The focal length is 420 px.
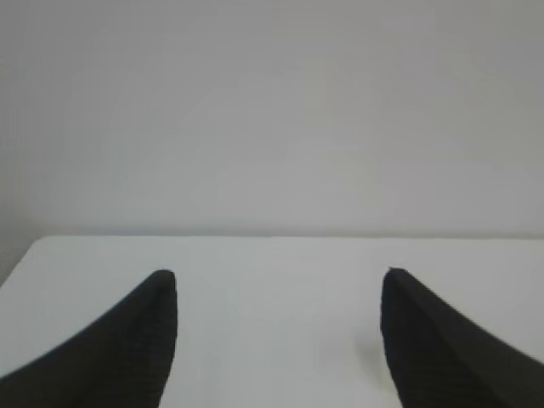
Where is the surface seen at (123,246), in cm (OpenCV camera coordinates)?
(-24.2, 9.1, 68.4)

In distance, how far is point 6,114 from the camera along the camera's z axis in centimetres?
59.7

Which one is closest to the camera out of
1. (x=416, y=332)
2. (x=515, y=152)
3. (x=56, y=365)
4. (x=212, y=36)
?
(x=56, y=365)

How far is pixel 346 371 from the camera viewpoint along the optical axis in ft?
1.64

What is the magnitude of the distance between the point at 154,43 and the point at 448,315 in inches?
21.45

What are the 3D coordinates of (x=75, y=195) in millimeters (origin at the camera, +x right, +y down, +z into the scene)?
(-317, 8, 679)

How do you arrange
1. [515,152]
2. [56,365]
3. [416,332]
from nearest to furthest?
[56,365] < [416,332] < [515,152]

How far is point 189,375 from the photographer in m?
0.48

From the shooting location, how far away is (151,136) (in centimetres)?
63.0

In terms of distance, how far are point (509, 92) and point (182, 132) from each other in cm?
48.5

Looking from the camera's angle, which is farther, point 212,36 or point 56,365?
point 212,36

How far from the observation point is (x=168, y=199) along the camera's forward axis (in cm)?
69.6

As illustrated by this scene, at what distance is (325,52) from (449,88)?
0.20 meters

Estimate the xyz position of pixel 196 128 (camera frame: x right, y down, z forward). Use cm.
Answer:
(-11.3, -9.2, 62.7)

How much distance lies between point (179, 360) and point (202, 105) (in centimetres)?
34.2

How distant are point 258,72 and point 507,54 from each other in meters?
0.34

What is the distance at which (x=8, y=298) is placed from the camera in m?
0.57

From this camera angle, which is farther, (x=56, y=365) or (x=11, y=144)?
(x=11, y=144)

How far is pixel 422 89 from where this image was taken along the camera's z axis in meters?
0.61

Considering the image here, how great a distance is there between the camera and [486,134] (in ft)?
2.15

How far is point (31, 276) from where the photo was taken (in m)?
0.61

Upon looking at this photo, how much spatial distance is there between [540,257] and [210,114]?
0.60 meters

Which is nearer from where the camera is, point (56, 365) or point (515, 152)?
point (56, 365)
